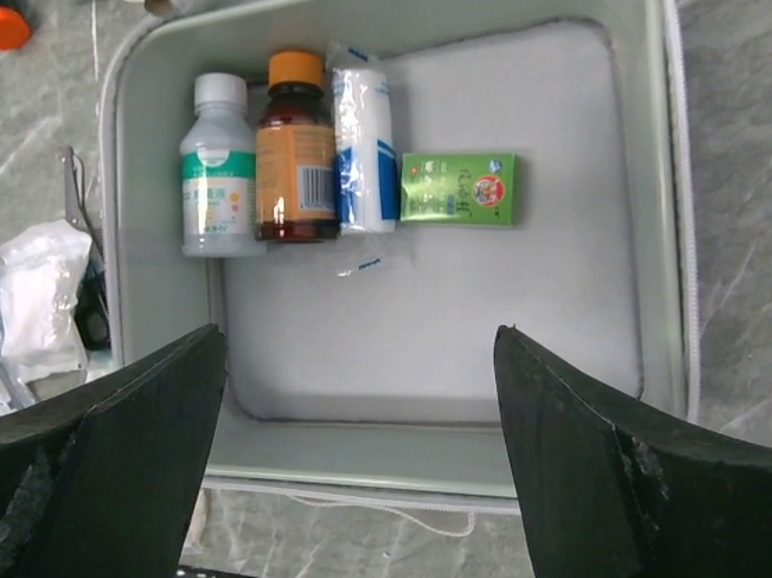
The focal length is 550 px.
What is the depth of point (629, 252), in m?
0.26
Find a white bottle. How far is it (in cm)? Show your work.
Location: (217, 150)
Edge pixels: (219, 73), (224, 255)
Span in the image = √((224 − 219)² + (255 − 73)²) = 182 px
Real span ≈ 9.9 cm
Depth = focal length × real span ÷ span in the image = 550 × 9.9 ÷ 182 = 29.9 cm
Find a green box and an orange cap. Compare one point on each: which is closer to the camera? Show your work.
Green box: pixel (461, 188), depth ≈ 27.1 cm
Orange cap: pixel (0, 28), depth ≈ 38.1 cm
Comparison: 27.1 < 38.1
Closer to the camera: green box
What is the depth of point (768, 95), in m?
0.25
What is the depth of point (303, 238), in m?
0.28
